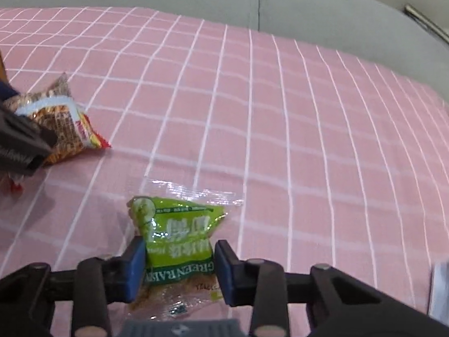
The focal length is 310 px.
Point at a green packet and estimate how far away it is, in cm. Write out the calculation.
Position in the image: (175, 229)
Edges: (170, 283), (177, 199)
Apparent size = √((177 - 170)² + (283 - 199)²) = 84 px
Actual size ≈ 3.9 cm
Distance from the camera = focal length · actual size / apparent size = 310 · 3.9 / 84 = 14.4 cm
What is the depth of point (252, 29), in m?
0.432
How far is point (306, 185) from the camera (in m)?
0.238
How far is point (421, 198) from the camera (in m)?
0.241
